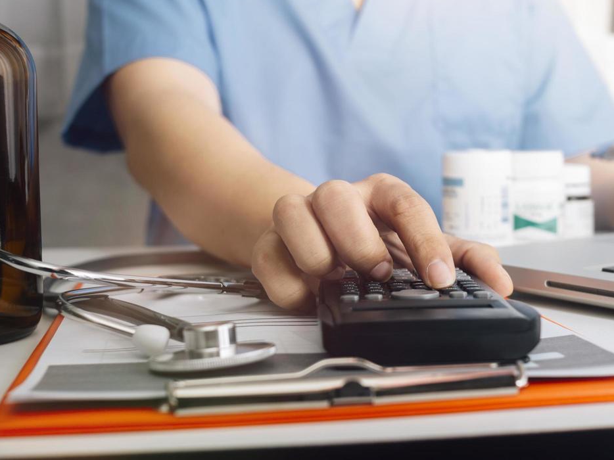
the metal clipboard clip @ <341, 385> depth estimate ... 318 mm
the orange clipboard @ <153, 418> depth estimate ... 310 mm
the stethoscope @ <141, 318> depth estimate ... 400 mm
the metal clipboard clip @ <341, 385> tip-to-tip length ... 113 mm
